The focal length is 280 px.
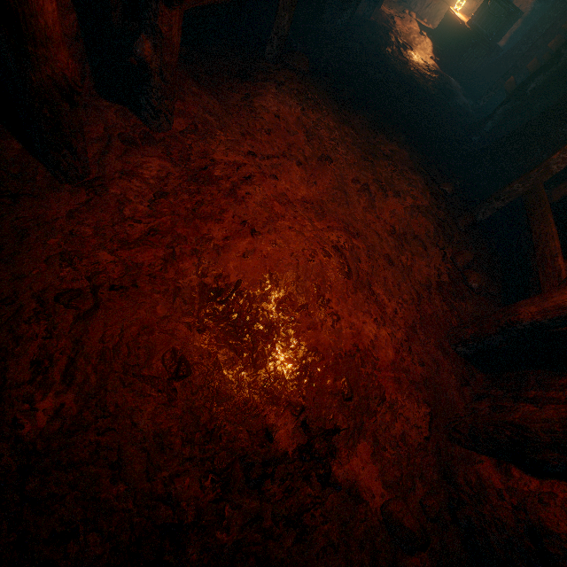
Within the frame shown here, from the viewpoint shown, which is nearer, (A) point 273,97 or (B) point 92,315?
(B) point 92,315

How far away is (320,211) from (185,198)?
5.26ft

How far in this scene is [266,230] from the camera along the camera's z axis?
107 inches

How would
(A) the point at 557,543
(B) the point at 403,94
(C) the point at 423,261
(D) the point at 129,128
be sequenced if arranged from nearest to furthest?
(A) the point at 557,543, (D) the point at 129,128, (C) the point at 423,261, (B) the point at 403,94

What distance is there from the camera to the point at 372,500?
205 centimetres

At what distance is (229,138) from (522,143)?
541 centimetres

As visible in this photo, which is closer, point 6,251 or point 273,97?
point 6,251

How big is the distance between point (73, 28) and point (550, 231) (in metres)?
5.16

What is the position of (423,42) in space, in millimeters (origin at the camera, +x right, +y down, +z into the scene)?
(4833, -8279, 9758)

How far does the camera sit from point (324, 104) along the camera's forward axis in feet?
14.8

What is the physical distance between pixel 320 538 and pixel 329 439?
0.56m

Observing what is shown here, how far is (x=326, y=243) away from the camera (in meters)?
3.01

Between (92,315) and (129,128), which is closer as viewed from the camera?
(92,315)

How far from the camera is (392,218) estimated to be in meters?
4.01

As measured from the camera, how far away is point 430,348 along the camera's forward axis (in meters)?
3.09

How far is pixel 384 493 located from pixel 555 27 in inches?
425

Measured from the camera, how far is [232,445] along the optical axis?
70.9 inches

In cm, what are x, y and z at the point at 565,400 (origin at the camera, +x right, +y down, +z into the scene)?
(235, 97, 237)

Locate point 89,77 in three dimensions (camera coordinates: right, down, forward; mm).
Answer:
(-1862, -1981, 2727)

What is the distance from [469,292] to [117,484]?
4.31 meters

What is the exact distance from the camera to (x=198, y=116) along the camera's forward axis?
10.6 ft

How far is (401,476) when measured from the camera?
2201mm

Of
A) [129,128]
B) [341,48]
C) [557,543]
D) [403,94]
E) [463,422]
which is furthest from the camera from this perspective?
[403,94]
